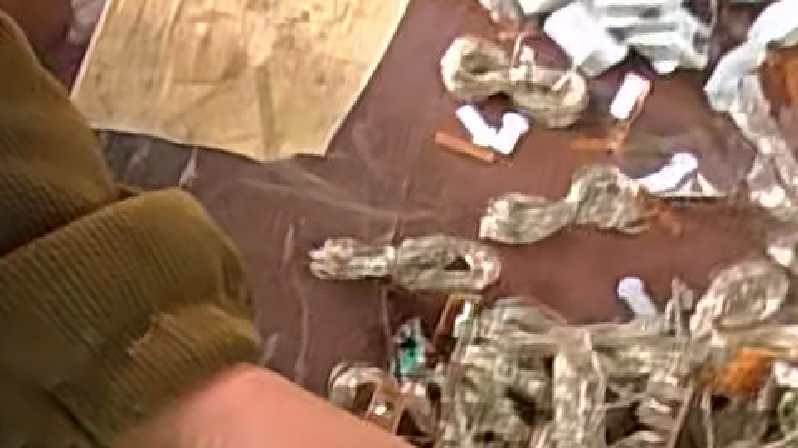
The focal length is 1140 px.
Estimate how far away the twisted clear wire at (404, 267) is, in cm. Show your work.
Endpoints: (307, 256), (501, 267)
Actual size ~ 6.6 cm
Apparent size = sqrt((501 - 307)**2 + (267 - 256)**2) = 194 px
Depth = focal length * actual size / apparent size = 1140 * 6.6 / 194 = 38.8 cm
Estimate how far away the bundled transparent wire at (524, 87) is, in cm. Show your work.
Endpoints: (440, 59), (588, 102)
Actual size ~ 5.7 cm
Apparent size = sqrt((588 - 440)**2 + (102 - 59)**2) = 154 px
Depth = focal length * actual size / apparent size = 1140 * 5.7 / 154 = 42.2 cm
